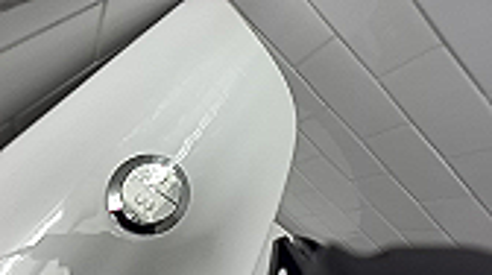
Toward the glossy white tank cover @ (185, 100), the round chrome flush button must move in the image in this vertical direction: up.
With the camera unmoved, the horizontal direction the round chrome flush button must move in to be centred is right.
